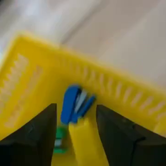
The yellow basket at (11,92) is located 0.09 metres from the end effector's fingertips.
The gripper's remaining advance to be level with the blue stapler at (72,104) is 0.03 metres.
